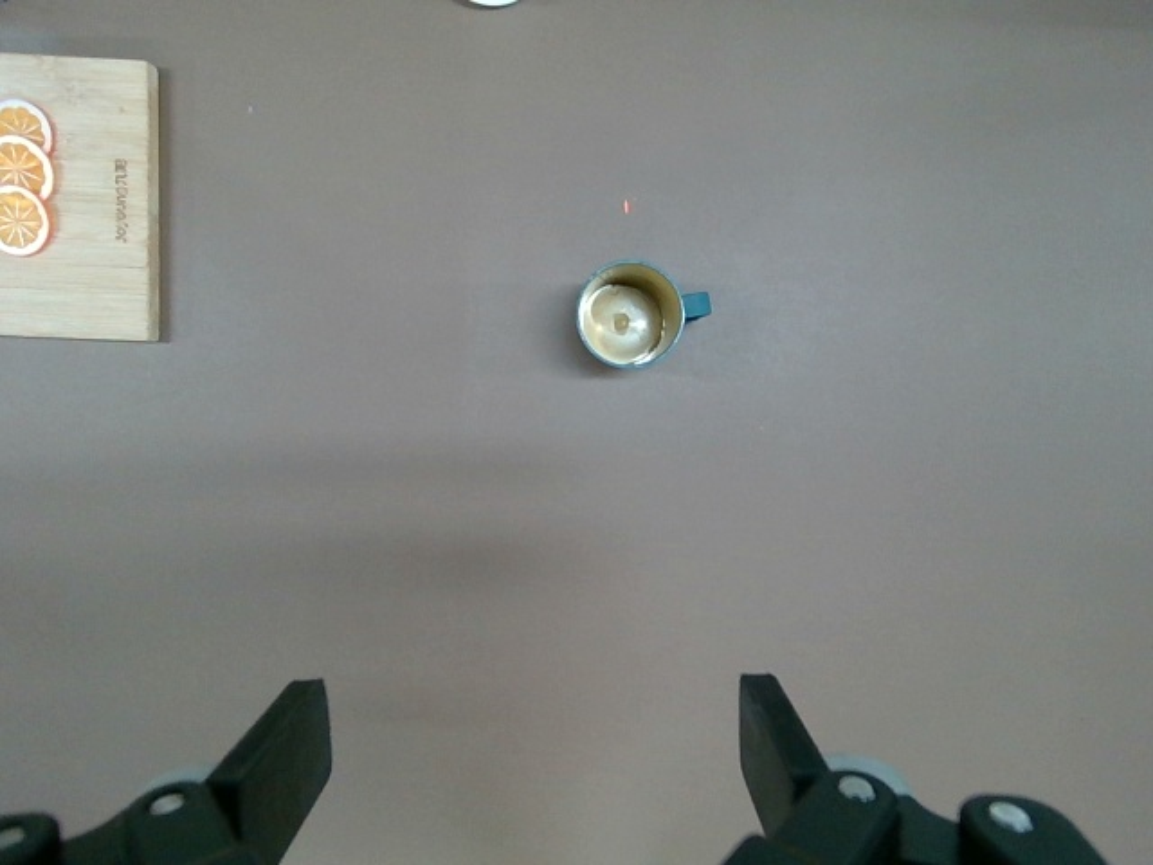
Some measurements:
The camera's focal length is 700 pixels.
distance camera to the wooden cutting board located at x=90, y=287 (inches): 23
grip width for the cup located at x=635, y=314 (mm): 89
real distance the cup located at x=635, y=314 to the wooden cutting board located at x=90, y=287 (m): 0.47
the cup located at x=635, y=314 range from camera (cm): 61
